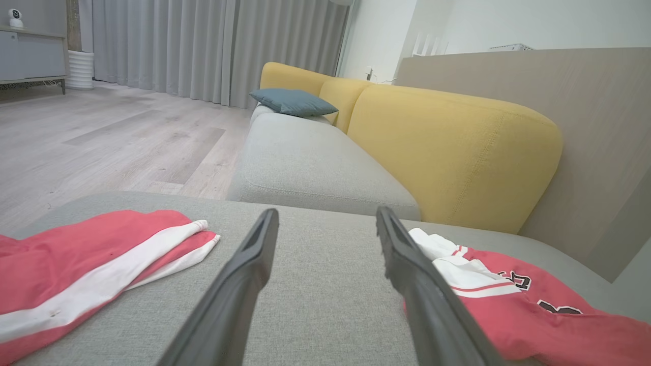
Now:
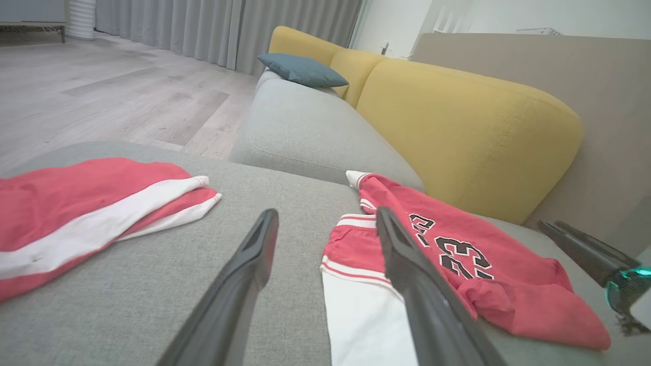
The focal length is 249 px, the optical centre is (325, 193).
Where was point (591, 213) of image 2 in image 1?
[583, 215]
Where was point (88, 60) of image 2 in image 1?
[88, 109]
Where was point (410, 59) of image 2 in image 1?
[393, 83]
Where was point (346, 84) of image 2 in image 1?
[335, 111]
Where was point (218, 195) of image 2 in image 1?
[217, 236]
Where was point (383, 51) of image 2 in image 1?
[368, 76]
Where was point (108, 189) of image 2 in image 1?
[115, 242]
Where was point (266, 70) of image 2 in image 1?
[259, 105]
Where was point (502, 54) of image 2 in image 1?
[479, 71]
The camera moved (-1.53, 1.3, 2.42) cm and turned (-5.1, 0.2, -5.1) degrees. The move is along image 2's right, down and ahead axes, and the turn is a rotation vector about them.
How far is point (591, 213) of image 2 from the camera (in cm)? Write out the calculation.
In image 1: (583, 215)
Lens distortion: too large to triangulate
Depth ~ 63.3 cm
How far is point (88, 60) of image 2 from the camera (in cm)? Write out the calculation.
In image 1: (88, 109)
Lens distortion: too large to triangulate
Depth ~ 178.5 cm
